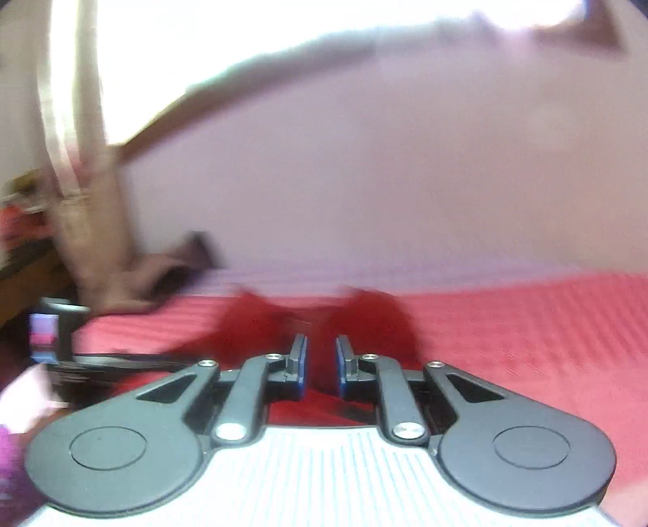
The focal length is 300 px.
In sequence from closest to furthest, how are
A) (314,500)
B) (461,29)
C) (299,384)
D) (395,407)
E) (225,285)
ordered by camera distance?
(314,500) < (395,407) < (299,384) < (461,29) < (225,285)

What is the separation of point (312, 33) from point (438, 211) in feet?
1.00

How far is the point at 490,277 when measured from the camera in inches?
14.22

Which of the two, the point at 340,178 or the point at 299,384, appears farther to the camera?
the point at 340,178

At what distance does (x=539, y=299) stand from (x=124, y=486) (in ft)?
1.32

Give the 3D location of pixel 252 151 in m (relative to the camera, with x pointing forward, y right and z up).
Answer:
(0.458, -0.107, 0.197)

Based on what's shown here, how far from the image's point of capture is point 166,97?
1.975ft

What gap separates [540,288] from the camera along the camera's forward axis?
1.028 ft

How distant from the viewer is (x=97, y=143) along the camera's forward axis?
60.6 cm

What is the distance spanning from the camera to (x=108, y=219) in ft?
2.24

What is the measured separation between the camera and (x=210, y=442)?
55 mm

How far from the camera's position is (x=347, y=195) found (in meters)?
0.43

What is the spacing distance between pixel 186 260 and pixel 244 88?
1.209 ft

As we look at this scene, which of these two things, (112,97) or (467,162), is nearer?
(467,162)

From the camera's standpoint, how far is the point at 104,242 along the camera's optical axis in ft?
2.25

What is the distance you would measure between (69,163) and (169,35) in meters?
0.43

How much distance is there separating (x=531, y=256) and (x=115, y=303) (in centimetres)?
79.9

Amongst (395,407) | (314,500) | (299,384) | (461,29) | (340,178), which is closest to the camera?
(314,500)

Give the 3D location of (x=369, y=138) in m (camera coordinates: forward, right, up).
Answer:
(0.373, 0.067, 0.179)

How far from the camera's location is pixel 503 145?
0.976ft

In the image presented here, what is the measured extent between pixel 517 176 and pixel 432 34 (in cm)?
20.6

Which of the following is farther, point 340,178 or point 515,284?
point 340,178

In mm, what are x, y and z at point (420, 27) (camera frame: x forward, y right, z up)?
(270, 124, 303)
